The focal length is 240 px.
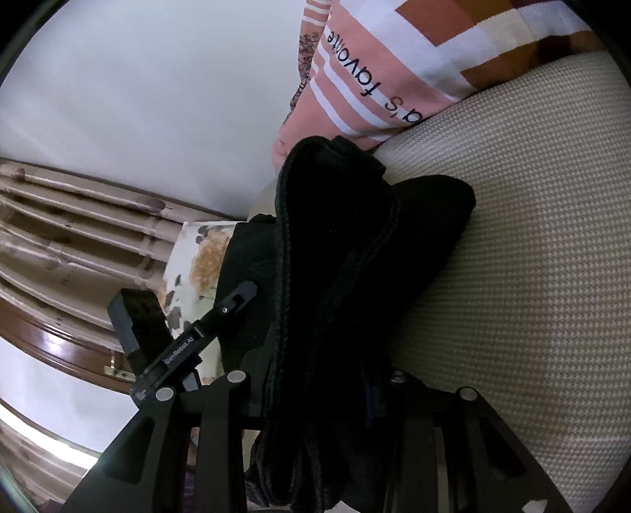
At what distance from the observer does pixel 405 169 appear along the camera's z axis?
0.18 meters

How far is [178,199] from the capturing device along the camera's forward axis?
92.2cm

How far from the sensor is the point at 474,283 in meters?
0.11

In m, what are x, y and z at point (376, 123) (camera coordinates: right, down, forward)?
(0.054, -0.125, 0.179)

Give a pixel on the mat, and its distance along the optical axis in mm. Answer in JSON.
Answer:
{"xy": [513, 257], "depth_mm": 91}

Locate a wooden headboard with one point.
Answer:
(71,221)

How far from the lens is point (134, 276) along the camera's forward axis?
80.9cm

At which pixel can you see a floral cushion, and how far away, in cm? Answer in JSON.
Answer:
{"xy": [201, 261], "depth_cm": 68.7}

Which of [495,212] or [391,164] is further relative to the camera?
[391,164]

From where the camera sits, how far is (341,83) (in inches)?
6.35

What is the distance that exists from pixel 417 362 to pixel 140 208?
3.757 ft

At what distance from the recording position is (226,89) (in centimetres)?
37.6

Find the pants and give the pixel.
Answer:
(355,237)

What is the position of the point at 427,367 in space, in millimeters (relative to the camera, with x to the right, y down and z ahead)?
(64, 58, 119)

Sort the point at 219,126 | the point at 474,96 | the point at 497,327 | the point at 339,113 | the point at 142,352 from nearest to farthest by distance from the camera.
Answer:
the point at 497,327 < the point at 474,96 < the point at 142,352 < the point at 339,113 < the point at 219,126

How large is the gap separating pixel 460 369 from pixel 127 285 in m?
1.16

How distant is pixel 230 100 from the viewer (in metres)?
0.41

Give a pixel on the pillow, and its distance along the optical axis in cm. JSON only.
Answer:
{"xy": [375, 71], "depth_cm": 13.3}

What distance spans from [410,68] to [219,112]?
48.9 cm

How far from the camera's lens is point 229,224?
72.1 cm

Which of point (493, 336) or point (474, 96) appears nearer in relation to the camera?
point (493, 336)
